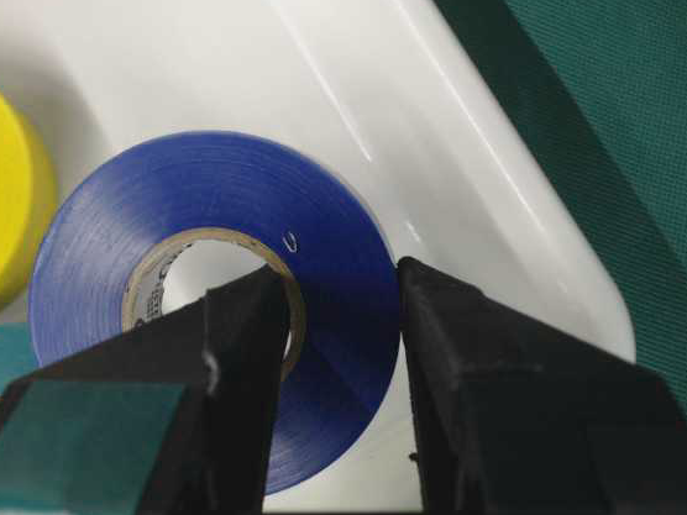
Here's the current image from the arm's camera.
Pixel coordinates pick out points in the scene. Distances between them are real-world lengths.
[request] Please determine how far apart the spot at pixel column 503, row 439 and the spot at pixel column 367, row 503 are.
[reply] 139 mm
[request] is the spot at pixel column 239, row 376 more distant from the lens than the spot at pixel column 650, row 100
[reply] no
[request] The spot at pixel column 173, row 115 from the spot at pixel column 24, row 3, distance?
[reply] 59 mm
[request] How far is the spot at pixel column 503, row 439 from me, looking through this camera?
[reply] 79 mm
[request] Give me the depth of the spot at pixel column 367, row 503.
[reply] 210 mm
